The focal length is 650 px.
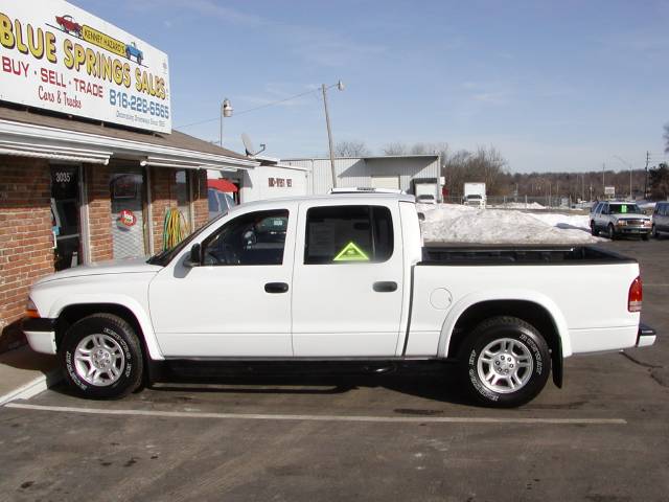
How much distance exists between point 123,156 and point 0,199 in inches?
94.6

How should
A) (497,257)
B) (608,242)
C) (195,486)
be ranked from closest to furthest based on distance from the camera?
(195,486), (497,257), (608,242)

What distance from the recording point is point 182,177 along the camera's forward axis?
44.2 ft

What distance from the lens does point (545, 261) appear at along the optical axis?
220 inches

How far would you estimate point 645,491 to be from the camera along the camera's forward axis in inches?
159

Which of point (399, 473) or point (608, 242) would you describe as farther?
point (608, 242)

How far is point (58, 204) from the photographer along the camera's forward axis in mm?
8875

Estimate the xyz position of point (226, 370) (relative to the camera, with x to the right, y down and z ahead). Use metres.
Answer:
(-0.96, 1.06, 5.74)

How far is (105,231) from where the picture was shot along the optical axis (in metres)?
9.73

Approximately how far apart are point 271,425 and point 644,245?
22.6 meters

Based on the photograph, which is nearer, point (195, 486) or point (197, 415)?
point (195, 486)

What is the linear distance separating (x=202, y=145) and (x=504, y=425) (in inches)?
399

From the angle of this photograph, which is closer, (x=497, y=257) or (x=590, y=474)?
(x=590, y=474)

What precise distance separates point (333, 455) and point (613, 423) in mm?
2337

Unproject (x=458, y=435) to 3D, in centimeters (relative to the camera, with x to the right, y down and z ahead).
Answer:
(96, 143, 505)

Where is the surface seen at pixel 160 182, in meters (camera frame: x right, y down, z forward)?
(-3.17, -1.25, 11.84)

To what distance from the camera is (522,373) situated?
18.4 feet

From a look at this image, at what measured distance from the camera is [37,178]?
7977 millimetres

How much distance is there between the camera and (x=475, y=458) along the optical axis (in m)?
4.61

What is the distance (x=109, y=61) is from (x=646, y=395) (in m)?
8.32

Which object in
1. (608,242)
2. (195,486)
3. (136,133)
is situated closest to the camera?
(195,486)

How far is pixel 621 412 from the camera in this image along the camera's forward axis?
18.1ft

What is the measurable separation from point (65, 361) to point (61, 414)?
1.67 ft
